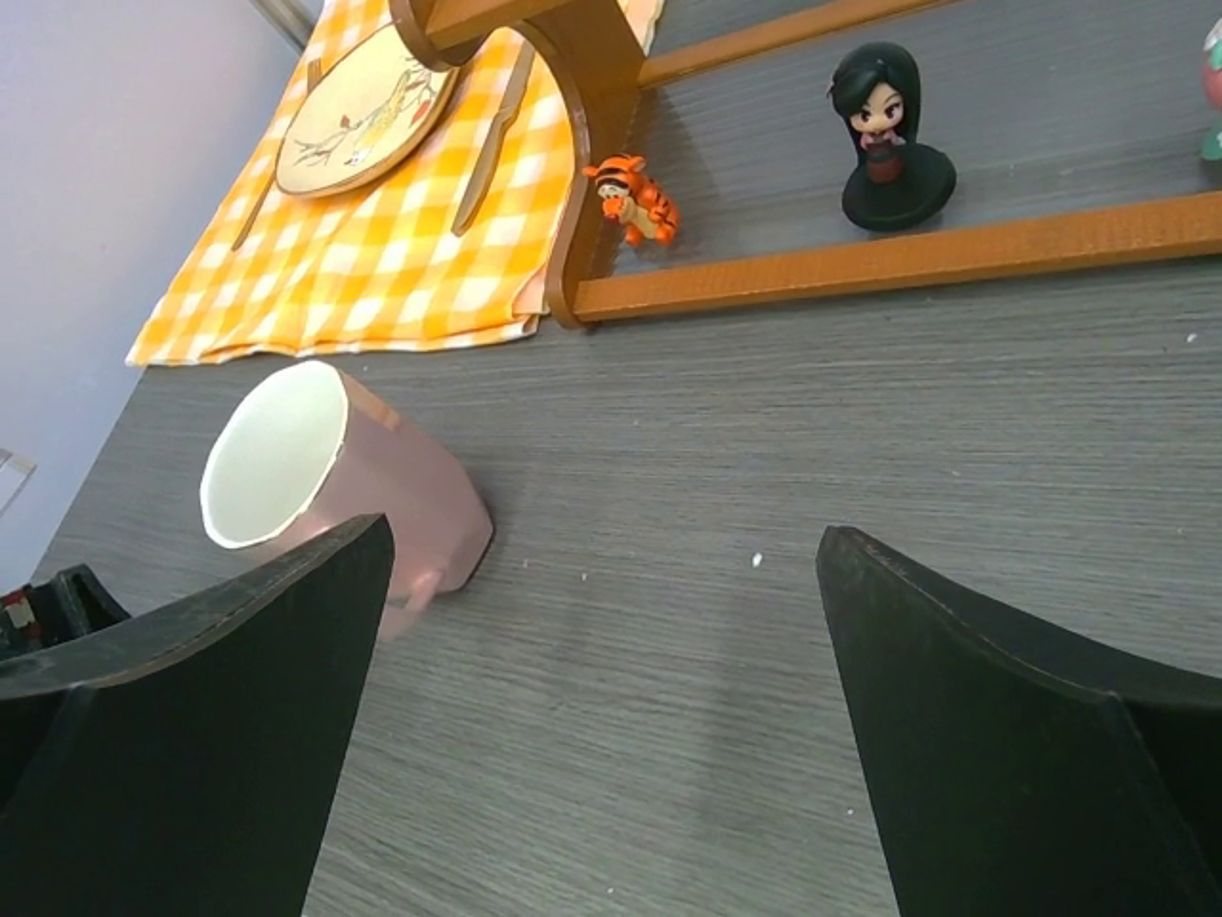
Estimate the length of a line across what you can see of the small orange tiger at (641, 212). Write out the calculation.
Real span ≈ 4.8 cm
Edge pixels: (606, 160), (663, 244)
Apparent span = √((663 − 606)² + (244 − 160)²) = 102 px
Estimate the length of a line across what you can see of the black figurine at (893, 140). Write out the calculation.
Real span ≈ 7.1 cm
Edge pixels: (882, 43), (903, 227)
Apparent span = √((903 − 882)² + (227 − 43)²) = 185 px
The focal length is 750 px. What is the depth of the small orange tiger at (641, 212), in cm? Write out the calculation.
Distance = focal length × real span ÷ apparent span = 750 × 4.8 ÷ 102 = 35.3 cm
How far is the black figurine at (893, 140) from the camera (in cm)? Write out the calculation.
Distance = focal length × real span ÷ apparent span = 750 × 7.1 ÷ 185 = 28.8 cm
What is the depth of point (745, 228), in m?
0.36
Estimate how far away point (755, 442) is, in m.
0.32
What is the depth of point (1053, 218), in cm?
27.7
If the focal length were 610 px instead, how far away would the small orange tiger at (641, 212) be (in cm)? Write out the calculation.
Distance = focal length × real span ÷ apparent span = 610 × 4.8 ÷ 102 = 28.7 cm
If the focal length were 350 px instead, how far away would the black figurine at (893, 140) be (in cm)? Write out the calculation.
Distance = focal length × real span ÷ apparent span = 350 × 7.1 ÷ 185 = 13.4 cm
